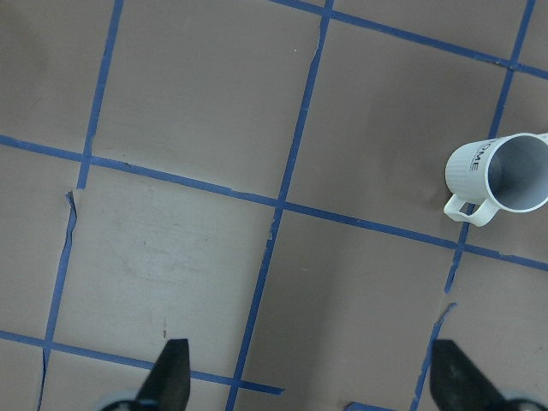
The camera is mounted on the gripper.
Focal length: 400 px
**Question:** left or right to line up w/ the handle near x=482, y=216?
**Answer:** right

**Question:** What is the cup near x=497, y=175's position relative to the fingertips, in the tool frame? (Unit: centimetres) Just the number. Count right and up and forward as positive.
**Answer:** (+26.9, +6.1, +35.1)

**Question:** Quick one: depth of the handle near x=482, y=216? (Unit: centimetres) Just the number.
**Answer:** 42.5

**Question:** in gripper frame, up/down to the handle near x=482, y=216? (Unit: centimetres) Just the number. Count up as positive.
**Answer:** +1.9

